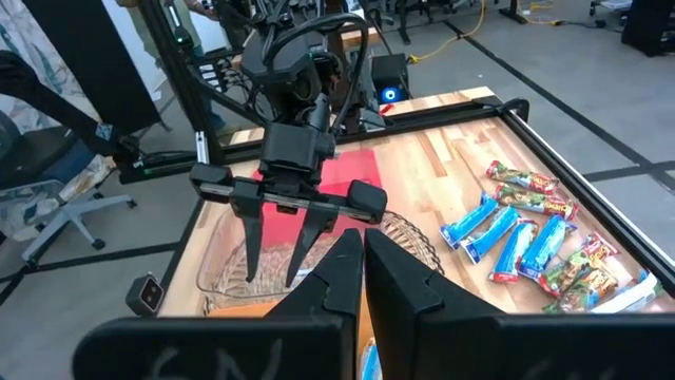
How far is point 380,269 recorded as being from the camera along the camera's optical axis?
0.273 ft

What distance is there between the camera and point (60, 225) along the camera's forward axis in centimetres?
219.1

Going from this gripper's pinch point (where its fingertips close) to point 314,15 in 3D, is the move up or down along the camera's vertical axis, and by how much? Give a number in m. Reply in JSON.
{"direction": "up", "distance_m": 0.242}

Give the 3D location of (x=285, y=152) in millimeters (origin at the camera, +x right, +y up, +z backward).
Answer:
(-43, 30, -298)

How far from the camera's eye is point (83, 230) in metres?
2.094

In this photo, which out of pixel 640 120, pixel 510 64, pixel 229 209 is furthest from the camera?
pixel 510 64

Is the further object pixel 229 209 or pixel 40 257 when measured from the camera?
pixel 40 257

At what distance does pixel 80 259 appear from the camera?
2036mm

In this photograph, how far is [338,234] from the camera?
0.614 meters

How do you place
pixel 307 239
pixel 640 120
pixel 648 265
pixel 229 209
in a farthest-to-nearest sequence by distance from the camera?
pixel 640 120, pixel 229 209, pixel 648 265, pixel 307 239

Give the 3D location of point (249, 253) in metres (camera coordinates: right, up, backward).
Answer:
(-0.078, -0.061, -0.313)

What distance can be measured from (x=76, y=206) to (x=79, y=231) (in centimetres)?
17.4

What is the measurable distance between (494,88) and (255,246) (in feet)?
9.773

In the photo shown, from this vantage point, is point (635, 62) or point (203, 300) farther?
point (635, 62)

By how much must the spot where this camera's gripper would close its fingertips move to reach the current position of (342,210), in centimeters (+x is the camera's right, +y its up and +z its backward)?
(-0.4, -0.4, -21.8)

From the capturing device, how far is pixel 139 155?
935 millimetres

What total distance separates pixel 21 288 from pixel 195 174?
7.773 feet

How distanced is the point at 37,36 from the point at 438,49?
3.642m

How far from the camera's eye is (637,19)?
2.830 m

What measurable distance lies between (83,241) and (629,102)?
3.698 metres

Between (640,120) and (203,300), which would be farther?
(640,120)

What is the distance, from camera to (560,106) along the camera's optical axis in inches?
94.79

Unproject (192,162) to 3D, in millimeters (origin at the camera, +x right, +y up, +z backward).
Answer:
(-385, 68, -926)

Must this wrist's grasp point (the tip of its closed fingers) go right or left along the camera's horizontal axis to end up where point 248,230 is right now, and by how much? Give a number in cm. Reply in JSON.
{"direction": "left", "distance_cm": 9.0}

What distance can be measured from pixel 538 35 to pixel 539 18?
53.9 centimetres

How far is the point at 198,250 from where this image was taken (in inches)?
25.86

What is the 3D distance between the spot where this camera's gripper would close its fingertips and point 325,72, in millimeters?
299
